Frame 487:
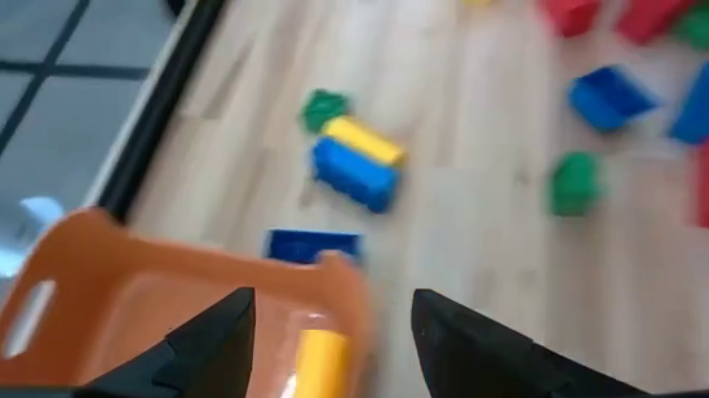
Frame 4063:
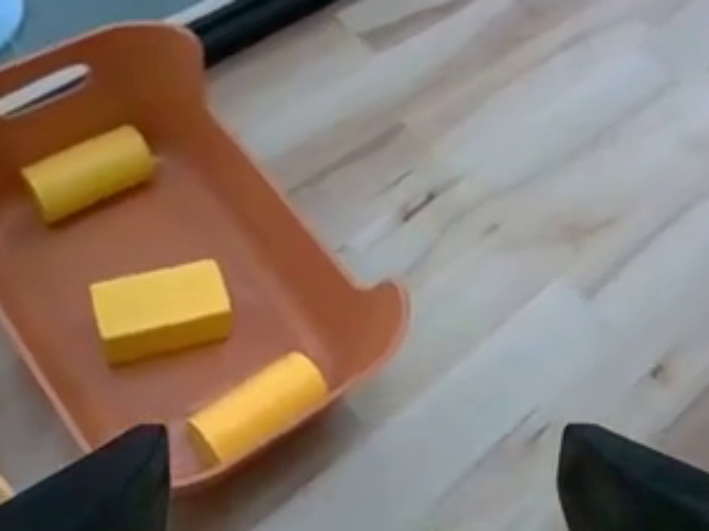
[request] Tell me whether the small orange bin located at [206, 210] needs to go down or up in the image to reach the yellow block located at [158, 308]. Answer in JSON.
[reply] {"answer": "down"}
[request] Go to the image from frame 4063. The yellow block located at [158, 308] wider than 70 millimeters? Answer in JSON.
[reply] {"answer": false}
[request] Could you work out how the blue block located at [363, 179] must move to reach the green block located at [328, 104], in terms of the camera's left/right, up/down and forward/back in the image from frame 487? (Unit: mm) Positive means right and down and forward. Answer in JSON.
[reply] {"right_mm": -21, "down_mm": -67, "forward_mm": 47}
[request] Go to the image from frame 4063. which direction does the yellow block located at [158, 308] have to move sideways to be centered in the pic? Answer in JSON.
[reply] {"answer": "right"}
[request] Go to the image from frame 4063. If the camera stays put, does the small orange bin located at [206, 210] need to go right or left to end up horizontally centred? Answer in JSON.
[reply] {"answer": "right"}
